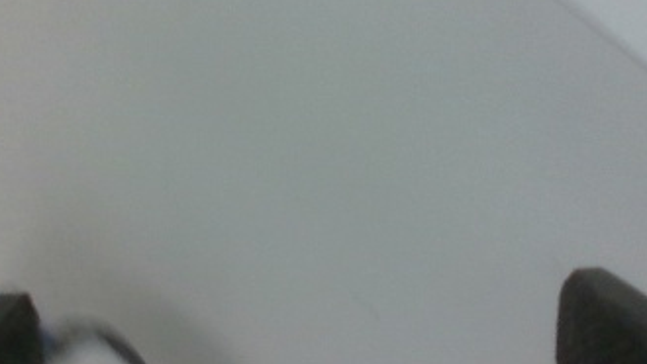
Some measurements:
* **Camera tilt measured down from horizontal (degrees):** 66°
